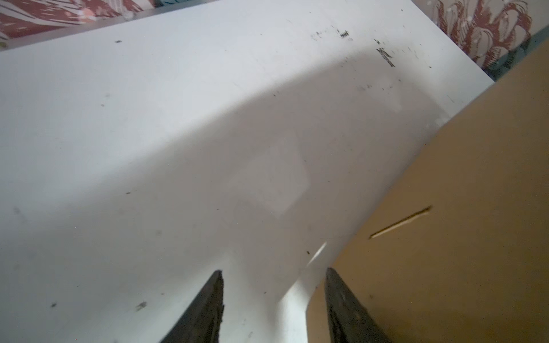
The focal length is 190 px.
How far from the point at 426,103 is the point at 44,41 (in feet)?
1.80

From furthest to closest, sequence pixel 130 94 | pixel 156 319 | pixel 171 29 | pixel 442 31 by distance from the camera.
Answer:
pixel 442 31 → pixel 171 29 → pixel 130 94 → pixel 156 319

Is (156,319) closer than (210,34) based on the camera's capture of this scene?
Yes

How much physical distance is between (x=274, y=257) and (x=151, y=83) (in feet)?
0.72

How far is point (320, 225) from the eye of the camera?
0.21m

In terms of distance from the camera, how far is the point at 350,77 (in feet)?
1.06

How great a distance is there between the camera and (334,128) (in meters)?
0.27

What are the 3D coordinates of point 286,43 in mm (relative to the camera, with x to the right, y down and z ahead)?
(22, -184, 306)

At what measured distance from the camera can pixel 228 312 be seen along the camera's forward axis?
16.1 centimetres

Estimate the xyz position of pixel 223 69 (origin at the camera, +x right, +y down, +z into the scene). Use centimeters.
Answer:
(-6.5, -12.0, 25.1)

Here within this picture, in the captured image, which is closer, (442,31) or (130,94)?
(130,94)

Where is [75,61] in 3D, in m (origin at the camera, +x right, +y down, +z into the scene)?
(-0.205, -0.103, 0.199)

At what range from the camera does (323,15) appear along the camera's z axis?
0.37m

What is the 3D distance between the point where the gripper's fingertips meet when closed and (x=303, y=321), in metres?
0.12

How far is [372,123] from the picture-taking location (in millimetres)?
296

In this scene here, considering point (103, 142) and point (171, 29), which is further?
point (171, 29)

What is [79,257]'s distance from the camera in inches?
5.75

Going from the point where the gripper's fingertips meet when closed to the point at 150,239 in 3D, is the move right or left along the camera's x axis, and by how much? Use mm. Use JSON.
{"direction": "left", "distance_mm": 104}

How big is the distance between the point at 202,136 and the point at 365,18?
16.91 inches

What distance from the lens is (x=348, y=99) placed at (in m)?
0.30

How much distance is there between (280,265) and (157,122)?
0.606ft

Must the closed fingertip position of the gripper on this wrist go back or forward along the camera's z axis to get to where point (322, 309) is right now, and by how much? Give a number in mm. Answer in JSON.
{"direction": "forward", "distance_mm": 76}

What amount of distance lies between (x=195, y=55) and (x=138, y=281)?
23.7 cm

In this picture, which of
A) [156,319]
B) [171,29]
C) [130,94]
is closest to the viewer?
[156,319]

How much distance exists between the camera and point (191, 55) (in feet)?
0.80

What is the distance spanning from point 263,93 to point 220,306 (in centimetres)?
22.6

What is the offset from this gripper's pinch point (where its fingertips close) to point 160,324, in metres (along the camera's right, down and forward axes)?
(-0.085, 0.061, 0.051)
